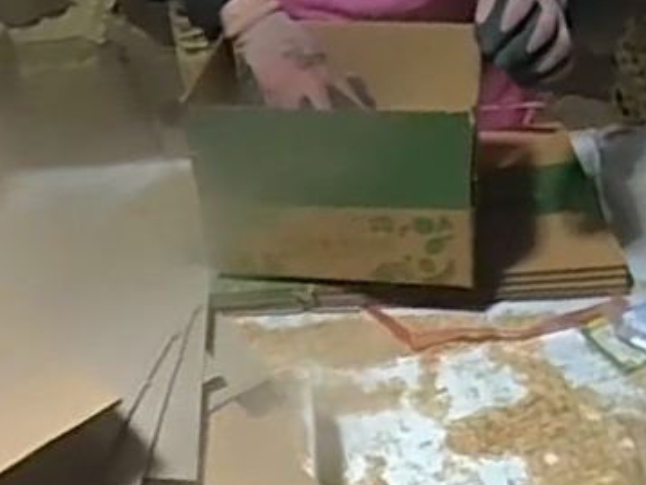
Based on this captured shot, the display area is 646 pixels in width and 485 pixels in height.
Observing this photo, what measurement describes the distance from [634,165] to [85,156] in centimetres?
131.9

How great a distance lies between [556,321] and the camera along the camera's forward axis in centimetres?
96.3

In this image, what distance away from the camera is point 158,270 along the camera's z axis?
0.827 m

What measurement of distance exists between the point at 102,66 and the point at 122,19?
5.08 inches

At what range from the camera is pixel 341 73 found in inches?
40.57

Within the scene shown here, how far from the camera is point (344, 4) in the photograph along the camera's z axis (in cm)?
111.9

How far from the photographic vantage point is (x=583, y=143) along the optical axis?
125.0cm

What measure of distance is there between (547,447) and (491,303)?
0.188m

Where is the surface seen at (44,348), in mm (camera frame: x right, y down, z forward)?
(-201, 76, 744)

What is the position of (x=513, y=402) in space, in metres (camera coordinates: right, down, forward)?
(0.162, 0.137, 0.884)

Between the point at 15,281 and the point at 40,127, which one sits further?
the point at 40,127

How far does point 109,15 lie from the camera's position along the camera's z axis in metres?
2.232

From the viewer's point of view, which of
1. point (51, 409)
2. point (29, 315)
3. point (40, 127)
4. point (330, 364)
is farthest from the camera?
point (40, 127)

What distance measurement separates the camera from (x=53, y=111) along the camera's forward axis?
214.8 cm

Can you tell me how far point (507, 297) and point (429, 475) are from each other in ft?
0.760

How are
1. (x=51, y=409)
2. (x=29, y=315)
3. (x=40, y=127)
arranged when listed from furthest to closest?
(x=40, y=127)
(x=29, y=315)
(x=51, y=409)

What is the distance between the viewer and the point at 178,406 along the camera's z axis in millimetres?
726

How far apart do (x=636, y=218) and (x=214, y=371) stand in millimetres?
570

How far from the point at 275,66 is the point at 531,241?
0.310 meters

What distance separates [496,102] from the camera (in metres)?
1.185

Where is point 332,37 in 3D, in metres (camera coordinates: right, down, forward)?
(0.009, -0.209, 1.047)

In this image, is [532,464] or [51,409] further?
[532,464]

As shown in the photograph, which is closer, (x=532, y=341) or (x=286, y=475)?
(x=286, y=475)
